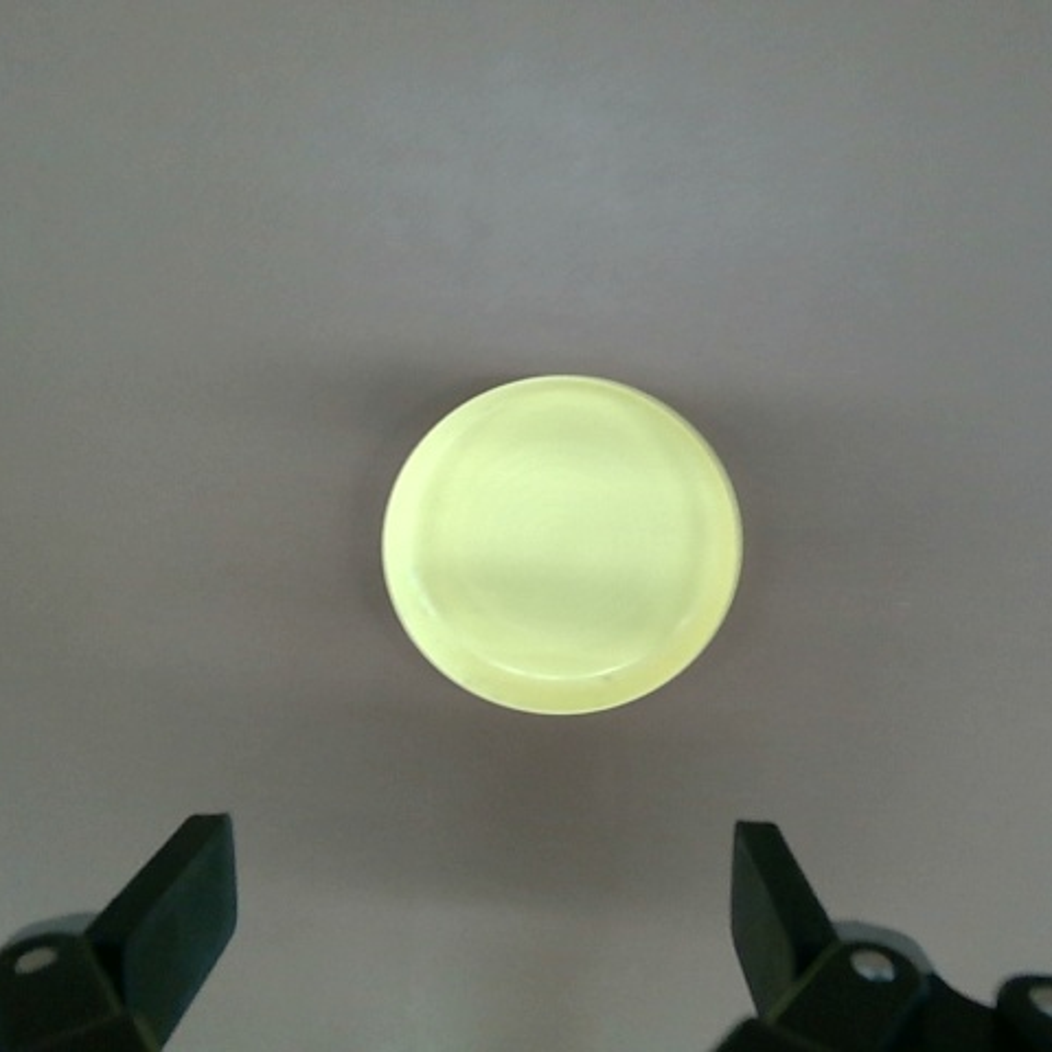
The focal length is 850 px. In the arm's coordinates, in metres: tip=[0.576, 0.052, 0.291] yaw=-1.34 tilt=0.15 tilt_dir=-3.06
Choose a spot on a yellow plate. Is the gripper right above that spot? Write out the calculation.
Yellow plate: pixel (564, 531)
Where the gripper would land: (532, 494)
Offset right in the picture ≈ 0.017 m
Offset up in the picture ≈ -0.020 m
Picture right, in the arm's axes = (cos(yaw), sin(yaw)) = (cos(-1.34), sin(-1.34)) = (0.229, -0.973)
Picture up, in the arm's axes = (-sin(yaw), cos(yaw)) = (0.973, 0.229)
Move = offset right × picture right + offset up × picture up = 0.017 × (0.229, -0.973) + (-0.020) × (0.973, 0.229) = (-0.016, -0.021) m
Target = tip + move = (0.576, 0.052) + (-0.016, -0.021) = (0.560, 0.031) m
Length of the move = √((-0.016)² + (-0.021)²) = 0.026 m
Lined up (within 0.02 m)? 0.026 ≥ 0.02, so no
